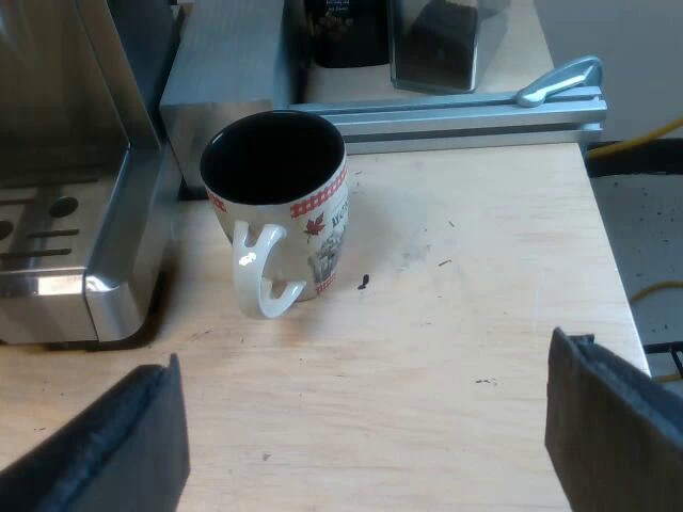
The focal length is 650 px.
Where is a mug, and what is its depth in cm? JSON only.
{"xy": [284, 203], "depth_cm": 34.2}
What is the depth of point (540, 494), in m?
0.332
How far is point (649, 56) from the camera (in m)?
1.272
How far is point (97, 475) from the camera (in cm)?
7.3
